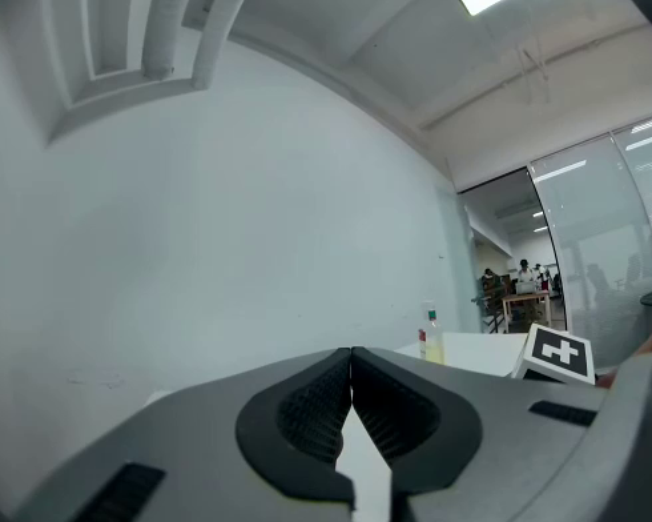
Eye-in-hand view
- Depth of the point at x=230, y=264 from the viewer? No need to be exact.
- I'd estimate 0.63 m.
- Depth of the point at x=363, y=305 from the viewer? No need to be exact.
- I'd estimate 0.91 m.
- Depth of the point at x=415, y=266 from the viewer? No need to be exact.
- I'd estimate 1.21 m.
